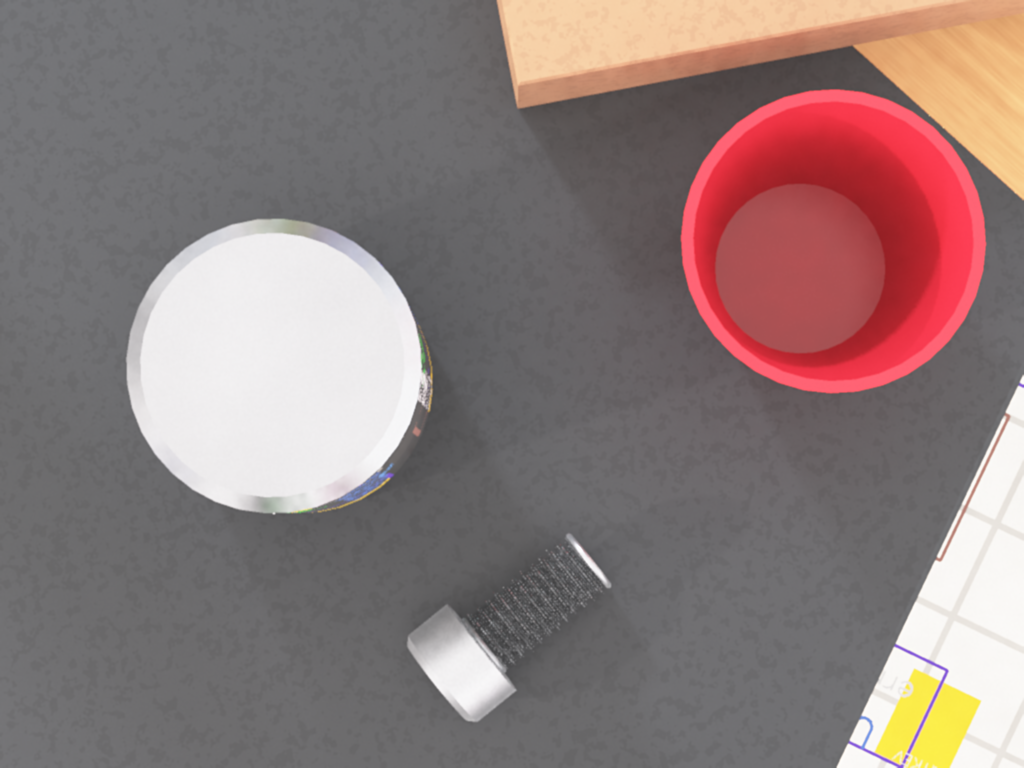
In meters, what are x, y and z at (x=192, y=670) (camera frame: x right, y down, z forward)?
(-0.091, 0.082, 0.831)

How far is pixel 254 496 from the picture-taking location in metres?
0.724

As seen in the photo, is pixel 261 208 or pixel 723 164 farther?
pixel 261 208

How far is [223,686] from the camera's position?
2.727 feet

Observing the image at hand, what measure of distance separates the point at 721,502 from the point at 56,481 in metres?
0.191

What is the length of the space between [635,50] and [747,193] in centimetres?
5.8

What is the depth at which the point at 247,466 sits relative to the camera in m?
0.724

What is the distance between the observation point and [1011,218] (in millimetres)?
837

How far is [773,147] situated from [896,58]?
0.245 feet

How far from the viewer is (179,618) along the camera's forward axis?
83.2 centimetres

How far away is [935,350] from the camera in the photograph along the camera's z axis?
2.446 feet

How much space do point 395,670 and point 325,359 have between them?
0.455ft

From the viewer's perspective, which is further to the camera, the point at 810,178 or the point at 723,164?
the point at 810,178

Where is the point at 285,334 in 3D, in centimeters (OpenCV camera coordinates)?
(-5.7, -1.2, 72.5)

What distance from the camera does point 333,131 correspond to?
83.8 centimetres

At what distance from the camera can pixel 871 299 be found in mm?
832
